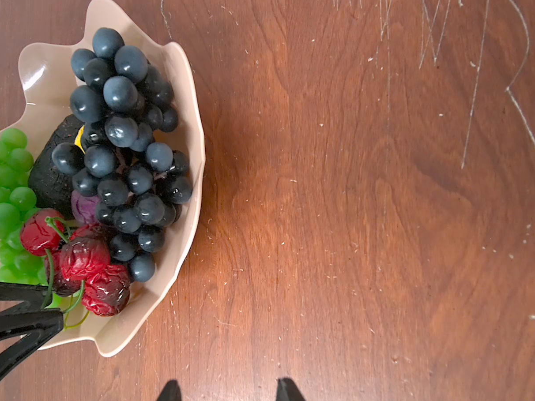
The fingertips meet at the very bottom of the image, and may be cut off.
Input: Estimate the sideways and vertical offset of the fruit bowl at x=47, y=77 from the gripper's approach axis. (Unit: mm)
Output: You'd move 162 millimeters to the left and 79 millimeters up.
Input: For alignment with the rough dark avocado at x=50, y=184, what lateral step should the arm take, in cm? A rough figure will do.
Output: Probably 14 centimeters to the left.
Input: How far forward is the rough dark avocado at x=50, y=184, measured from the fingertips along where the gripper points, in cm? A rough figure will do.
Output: About 18 centimeters, forward only.
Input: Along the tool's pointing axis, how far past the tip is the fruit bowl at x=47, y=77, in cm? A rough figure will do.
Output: 24 centimeters.
